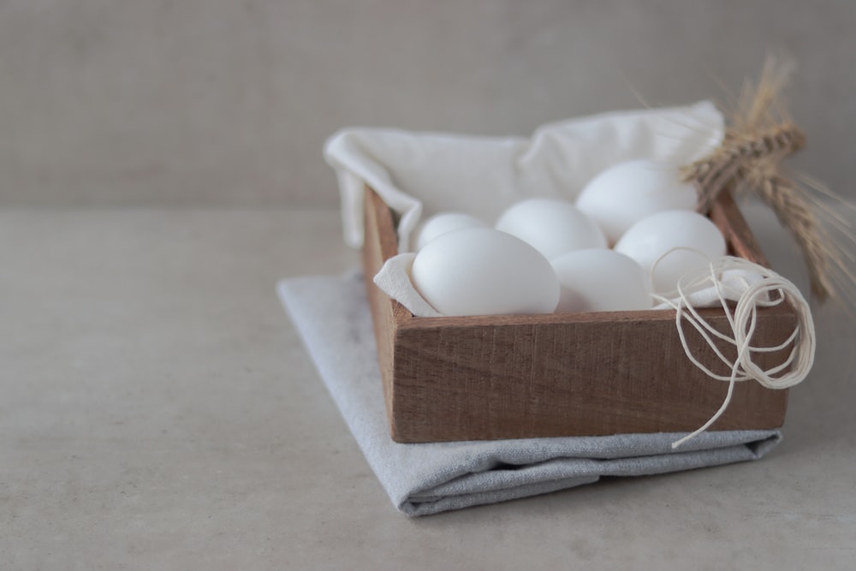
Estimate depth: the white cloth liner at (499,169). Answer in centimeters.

74.1 cm

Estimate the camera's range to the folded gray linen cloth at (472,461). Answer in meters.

0.566 m

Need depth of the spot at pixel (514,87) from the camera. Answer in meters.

0.851 m

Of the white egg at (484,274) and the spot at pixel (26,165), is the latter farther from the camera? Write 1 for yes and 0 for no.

1

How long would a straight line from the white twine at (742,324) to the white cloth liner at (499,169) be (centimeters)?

21.1 cm

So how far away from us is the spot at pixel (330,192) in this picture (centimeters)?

88.9 cm

